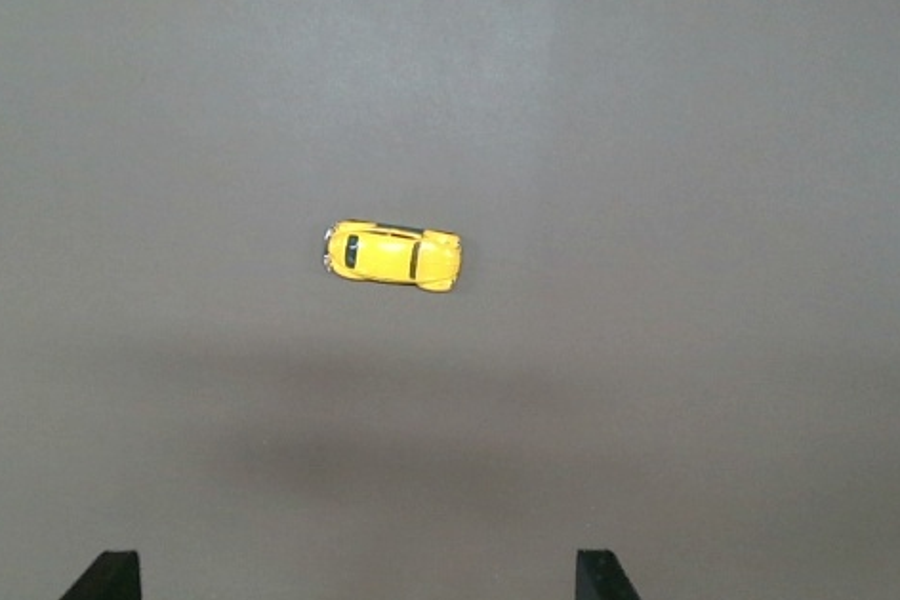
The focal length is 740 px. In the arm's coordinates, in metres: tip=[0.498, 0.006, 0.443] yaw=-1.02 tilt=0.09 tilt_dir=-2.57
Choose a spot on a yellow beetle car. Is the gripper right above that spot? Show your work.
Yellow beetle car: pixel (365, 250)
Going straight down, the gripper lands at: (392, 269)
Error right in the picture ~ -0.021 m
Error up in the picture ~ 0.015 m
Picture right, in the arm's axes = (cos(yaw), sin(yaw)) = (cos(-1.02), sin(-1.02)) = (0.523, -0.852)
Picture up, in the arm's axes = (-sin(yaw), cos(yaw)) = (0.852, 0.523)
Move = error right * picture right + error up * picture up = -0.021 * (0.523, -0.852) + 0.015 * (0.852, 0.523) = (0.002, 0.026) m
Target = tip + move = (0.498, 0.006) + (0.002, 0.026) = (0.500, 0.032) m
Length of the move = sqrt(0.002**2 + 0.026**2) = 0.026 m
Lined up (within 0.02 m)? 0.026 >= 0.02, so no
